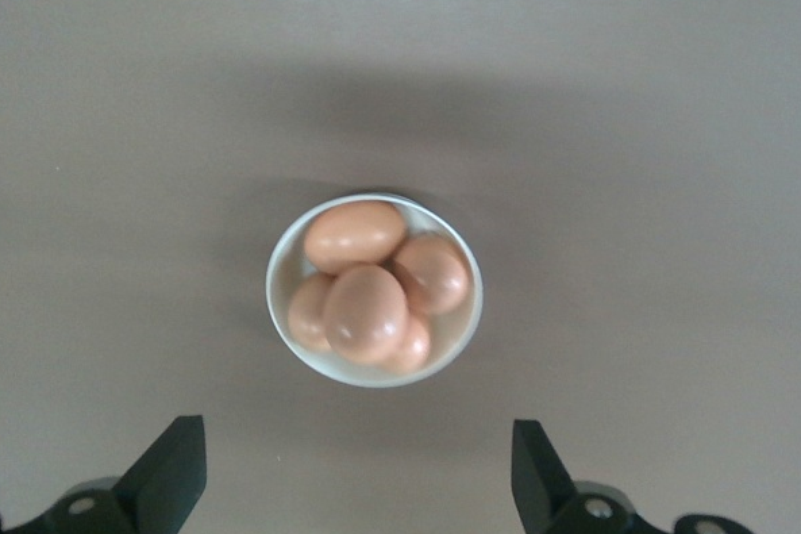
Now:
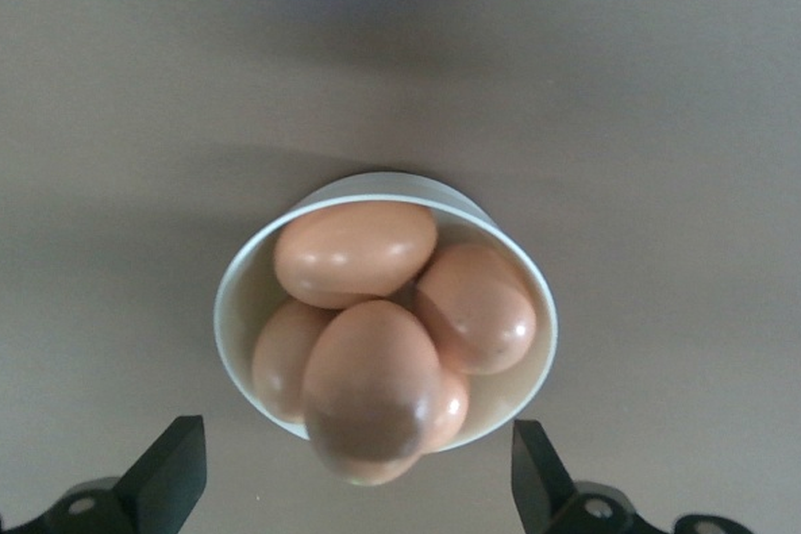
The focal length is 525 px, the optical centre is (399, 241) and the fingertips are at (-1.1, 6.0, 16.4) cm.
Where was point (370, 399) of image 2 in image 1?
[363, 318]
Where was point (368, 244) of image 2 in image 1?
[362, 231]
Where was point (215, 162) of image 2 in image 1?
[262, 189]
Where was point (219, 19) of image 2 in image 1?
[269, 107]
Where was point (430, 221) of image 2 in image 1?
[401, 217]
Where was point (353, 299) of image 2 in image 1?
[353, 267]
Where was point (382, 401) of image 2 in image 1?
[370, 323]
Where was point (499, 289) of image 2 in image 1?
[444, 257]
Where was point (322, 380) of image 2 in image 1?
[334, 309]
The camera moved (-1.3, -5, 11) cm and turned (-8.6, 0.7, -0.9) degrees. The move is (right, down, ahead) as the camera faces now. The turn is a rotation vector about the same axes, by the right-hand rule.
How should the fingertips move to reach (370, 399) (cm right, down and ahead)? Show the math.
Match in image 1: (363, 318)
Lens distortion: small
Without the rotation = (363, 318) rotated by (8.6, -0.7, 0.9) degrees = (356, 238)
Shift in y = 238 − 399 = -161 px
Pixels from centre = 238 − 241 = -3 px
Depth = (focal length × move down − pixels from centre × move ahead) ÷ shift = (525 × (-5) − (-3) × 11) ÷ (-161) = (-2625 − (-33)) ÷ (-161) = -2592 ÷ (-161) = 16.1 cm
Right of the camera = (x − centre x) × depth ÷ focal length = (370 − 399) × 16.1 ÷ 525 = -0.9 cm
Down from the camera = (y − centre y) × depth ÷ focal length = (399 − 241) × 16.1 ÷ 525 = 4.8 cm
From the fingertips = (right, down, depth) − fingertips = (-0.9, 4.8, 16.1) − (-1.1, 6.0, 16.4) = (0.2, -1.2, -0.3) cm
Between the fingers? maybe
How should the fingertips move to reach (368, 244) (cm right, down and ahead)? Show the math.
Match in image 1: (362, 231)
Lens distortion: small
Without the rotation = (362, 231) rotated by (8.6, -0.7, 0.9) degrees = (356, 151)
Shift in y = 151 − 244 = -93 px
Pixels from centre = 151 − 241 = -90 px
Depth = (focal length × move down − pixels from centre × move ahead) ÷ shift = (525 × (-5) − (-90) × 11) ÷ (-93) = (-2625 − (-990)) ÷ (-93) = -1635 ÷ (-93) = 17.6 cm
Right of the camera = (x − centre x) × depth ÷ focal length = (368 − 399) × 17.6 ÷ 525 = -1.0 cm
Down from the camera = (y − centre y) × depth ÷ focal length = (244 − 241) × 17.6 ÷ 525 = 0.1 cm
From the fingertips = (right, down, depth) − fingertips = (-1.0, 0.1, 17.6) − (-1.1, 6.0, 16.4) = (0.1, -5.9, 1.2) cm
Between the fingers? no
